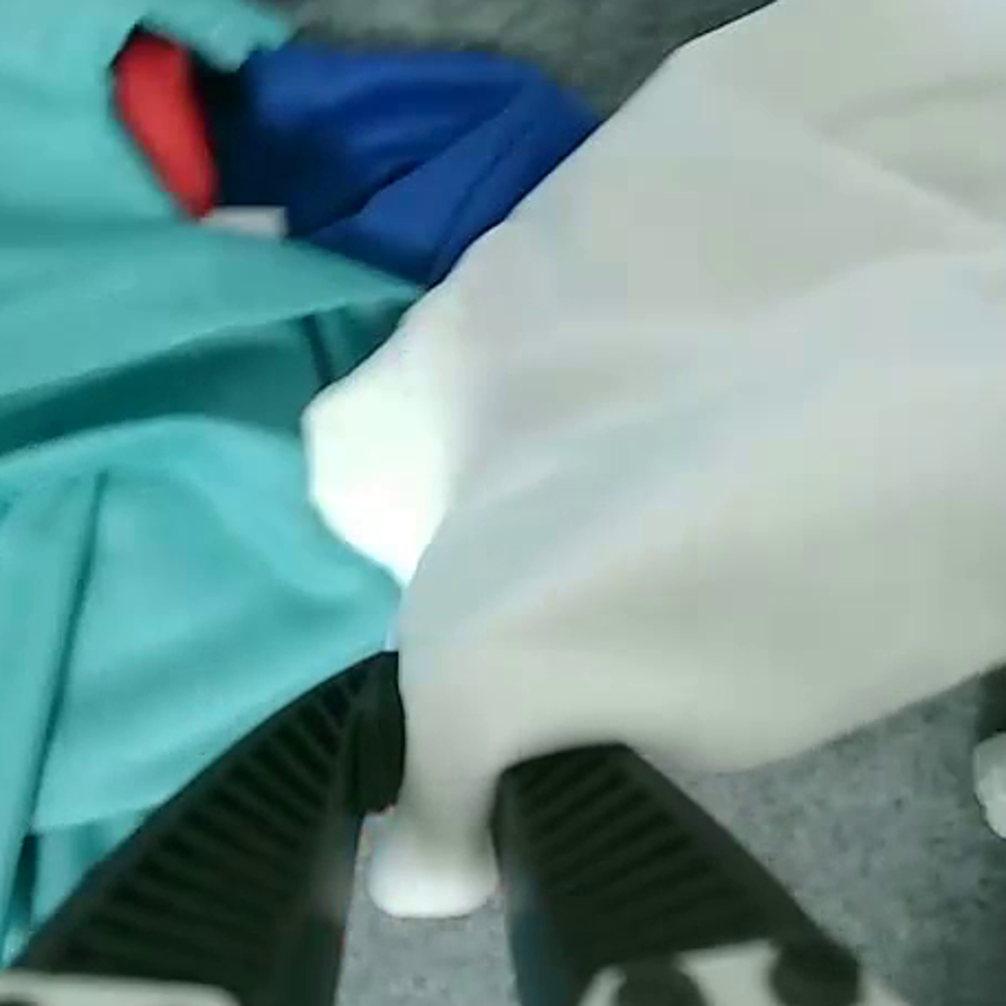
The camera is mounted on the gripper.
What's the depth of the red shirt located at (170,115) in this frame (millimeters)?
Approximately 172 millimeters
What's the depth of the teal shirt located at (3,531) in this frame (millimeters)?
Approximately 169 millimeters
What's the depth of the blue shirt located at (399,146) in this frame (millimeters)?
Approximately 203 millimeters
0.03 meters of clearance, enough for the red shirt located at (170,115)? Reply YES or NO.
YES
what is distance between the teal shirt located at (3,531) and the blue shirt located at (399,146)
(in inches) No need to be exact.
Approximately 4 inches
